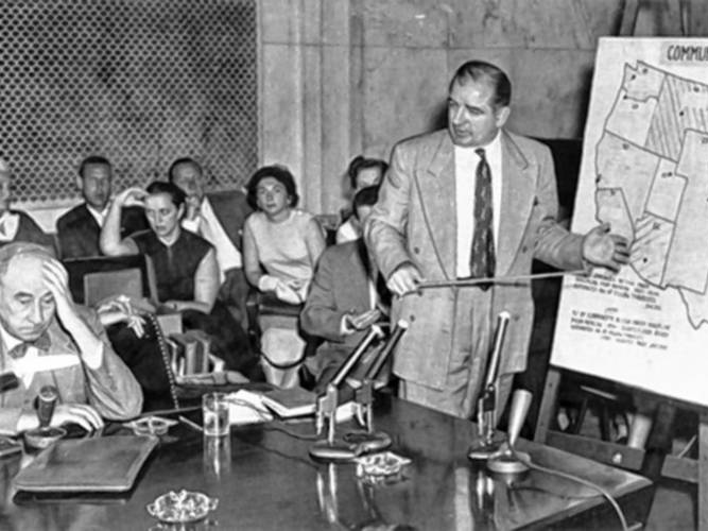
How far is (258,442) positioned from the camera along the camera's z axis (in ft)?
10.4

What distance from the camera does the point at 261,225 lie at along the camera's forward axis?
6.68m

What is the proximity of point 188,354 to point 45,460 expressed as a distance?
2211 millimetres

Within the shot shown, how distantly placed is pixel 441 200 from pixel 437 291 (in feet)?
1.09

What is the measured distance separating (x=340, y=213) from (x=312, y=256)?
1531 mm

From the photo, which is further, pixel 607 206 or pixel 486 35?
pixel 486 35

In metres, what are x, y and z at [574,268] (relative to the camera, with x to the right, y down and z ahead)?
(0.81, 0.01, 4.31)

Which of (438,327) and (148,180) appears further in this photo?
(148,180)

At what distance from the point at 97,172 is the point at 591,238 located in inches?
142

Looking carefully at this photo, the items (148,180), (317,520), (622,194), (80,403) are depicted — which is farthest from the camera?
(148,180)

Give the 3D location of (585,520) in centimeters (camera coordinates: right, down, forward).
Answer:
(53, 58, 270)

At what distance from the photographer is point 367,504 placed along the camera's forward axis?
8.84 ft

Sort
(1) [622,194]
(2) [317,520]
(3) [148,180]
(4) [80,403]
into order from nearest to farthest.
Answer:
(2) [317,520] < (4) [80,403] < (1) [622,194] < (3) [148,180]

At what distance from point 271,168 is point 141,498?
4126 millimetres

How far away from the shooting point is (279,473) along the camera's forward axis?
115 inches

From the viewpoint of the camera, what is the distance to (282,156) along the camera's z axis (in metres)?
8.33

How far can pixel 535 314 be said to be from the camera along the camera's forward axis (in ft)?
18.8

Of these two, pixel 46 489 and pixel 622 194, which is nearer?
pixel 46 489

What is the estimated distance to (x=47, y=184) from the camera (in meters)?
7.34

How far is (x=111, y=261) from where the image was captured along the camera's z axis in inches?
203

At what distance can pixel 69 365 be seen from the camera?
3.57 meters

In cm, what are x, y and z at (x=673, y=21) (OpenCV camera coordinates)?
(121, -92, 446)

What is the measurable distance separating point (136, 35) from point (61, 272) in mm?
4423
